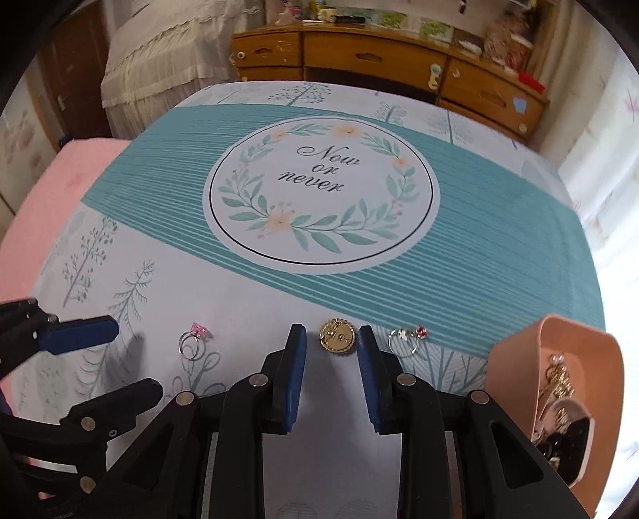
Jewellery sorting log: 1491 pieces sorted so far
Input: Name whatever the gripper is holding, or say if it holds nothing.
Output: Nothing; its jaws are open
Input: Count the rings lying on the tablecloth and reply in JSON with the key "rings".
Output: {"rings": 2}
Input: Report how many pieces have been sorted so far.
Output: 1491 pieces
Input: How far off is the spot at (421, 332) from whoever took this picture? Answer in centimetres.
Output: 12.7
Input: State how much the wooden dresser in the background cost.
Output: I can't tell what the dresser cost from a photo.
